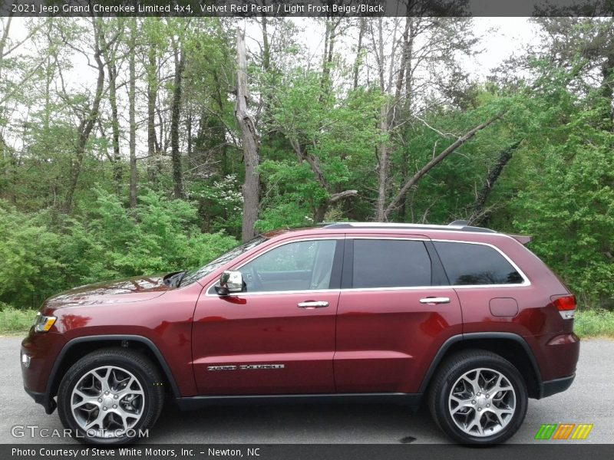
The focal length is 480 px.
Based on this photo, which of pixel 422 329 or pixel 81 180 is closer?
pixel 422 329

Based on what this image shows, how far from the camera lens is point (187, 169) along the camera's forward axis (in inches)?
979

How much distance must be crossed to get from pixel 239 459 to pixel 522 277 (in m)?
2.73

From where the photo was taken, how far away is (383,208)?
21.1 metres

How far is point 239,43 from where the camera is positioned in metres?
18.1

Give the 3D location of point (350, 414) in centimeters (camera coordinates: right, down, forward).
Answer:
(40, 172, 447)

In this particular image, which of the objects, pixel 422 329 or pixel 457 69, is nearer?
pixel 422 329

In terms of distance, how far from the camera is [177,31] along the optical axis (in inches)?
758

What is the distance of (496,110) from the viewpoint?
19109mm

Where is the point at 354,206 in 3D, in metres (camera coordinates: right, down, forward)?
(2.48, -1.21, 24.73)

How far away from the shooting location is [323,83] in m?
16.2

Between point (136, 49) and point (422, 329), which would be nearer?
point (422, 329)

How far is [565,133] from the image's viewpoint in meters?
20.7

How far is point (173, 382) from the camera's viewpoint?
381 centimetres

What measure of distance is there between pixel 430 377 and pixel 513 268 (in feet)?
3.86

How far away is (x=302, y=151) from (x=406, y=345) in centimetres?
1421

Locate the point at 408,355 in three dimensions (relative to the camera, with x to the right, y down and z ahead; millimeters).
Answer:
(819, 1010, 3859)

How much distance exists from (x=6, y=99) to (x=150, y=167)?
635 centimetres

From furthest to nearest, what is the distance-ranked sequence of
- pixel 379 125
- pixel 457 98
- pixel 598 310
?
pixel 457 98, pixel 379 125, pixel 598 310

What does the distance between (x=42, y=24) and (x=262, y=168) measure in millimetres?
12382

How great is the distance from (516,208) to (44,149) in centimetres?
2214

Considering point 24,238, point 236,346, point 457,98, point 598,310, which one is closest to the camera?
point 236,346

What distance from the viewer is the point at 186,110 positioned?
27.5 meters
